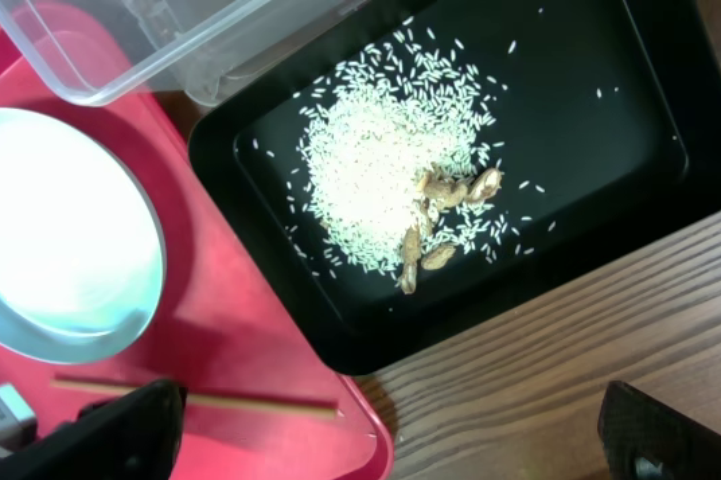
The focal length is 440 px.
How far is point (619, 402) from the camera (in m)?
0.087
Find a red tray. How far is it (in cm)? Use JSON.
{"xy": [222, 342], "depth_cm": 33.3}
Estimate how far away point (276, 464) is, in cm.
36.4
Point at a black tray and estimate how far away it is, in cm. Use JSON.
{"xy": [634, 155], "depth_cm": 26.6}
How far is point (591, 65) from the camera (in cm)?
25.3
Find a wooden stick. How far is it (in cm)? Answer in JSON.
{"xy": [105, 389], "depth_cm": 35.6}
